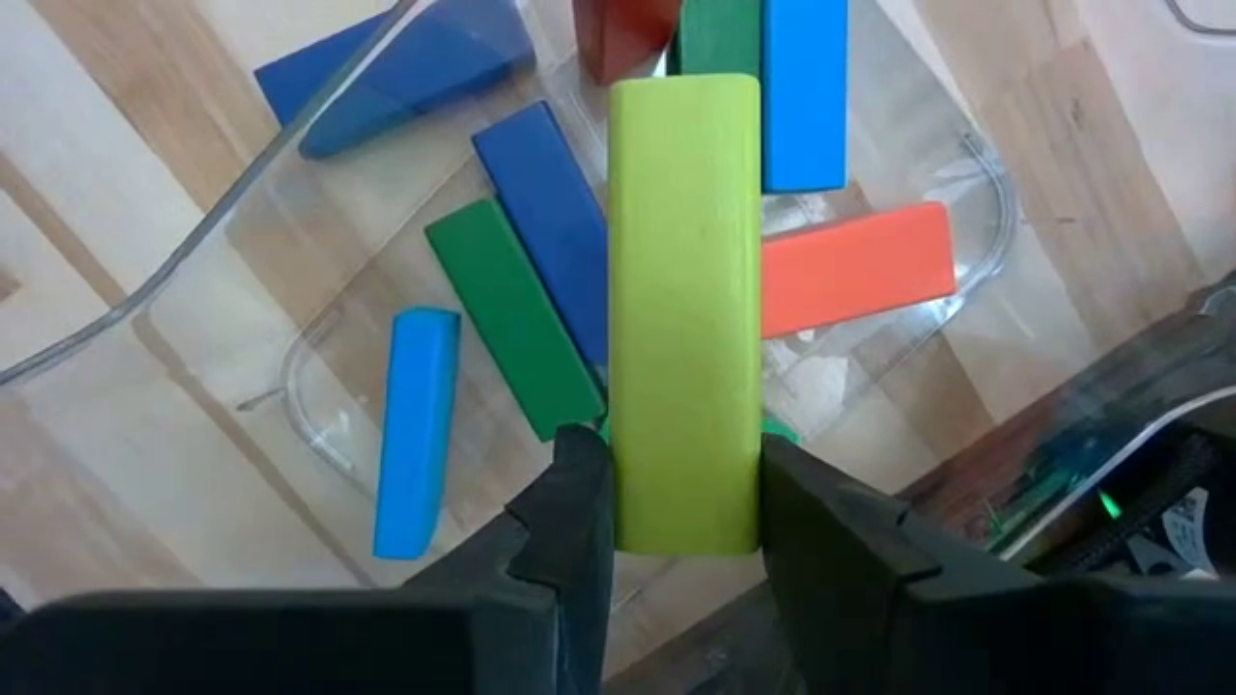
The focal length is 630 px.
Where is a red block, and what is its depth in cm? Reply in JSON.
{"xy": [615, 55], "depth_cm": 17.4}
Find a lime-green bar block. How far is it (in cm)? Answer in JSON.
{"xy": [684, 118], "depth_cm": 9.4}
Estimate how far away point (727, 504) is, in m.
0.096
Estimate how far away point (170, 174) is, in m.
0.193
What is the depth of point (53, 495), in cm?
21.1
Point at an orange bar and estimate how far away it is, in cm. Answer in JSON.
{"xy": [852, 269], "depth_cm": 19.4}
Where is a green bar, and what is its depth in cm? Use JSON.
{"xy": [483, 257], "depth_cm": 18.6}
